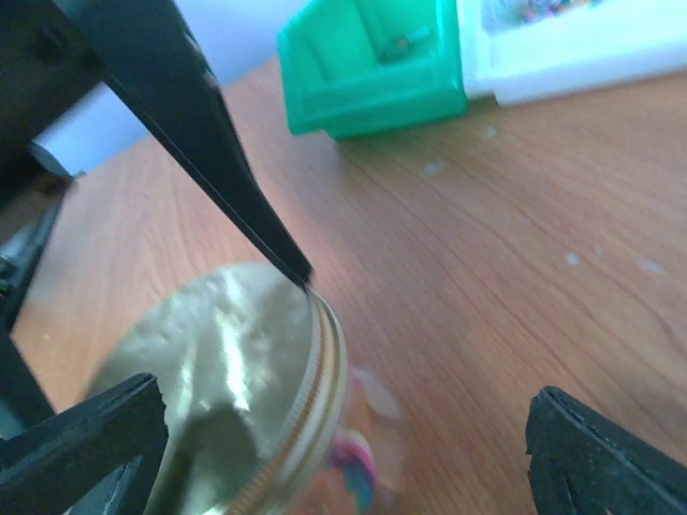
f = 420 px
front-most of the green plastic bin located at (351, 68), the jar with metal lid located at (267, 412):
jar with metal lid
